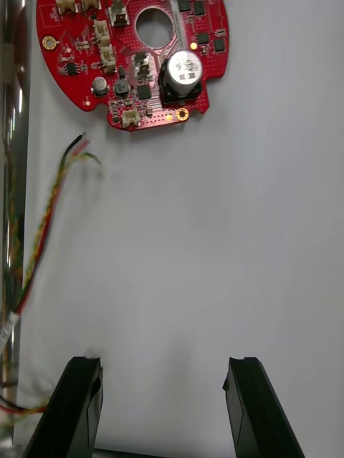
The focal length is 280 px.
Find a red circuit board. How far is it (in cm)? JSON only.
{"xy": [60, 39], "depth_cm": 12.9}
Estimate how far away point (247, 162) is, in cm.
15.0
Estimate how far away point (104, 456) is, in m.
0.174
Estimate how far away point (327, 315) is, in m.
0.161
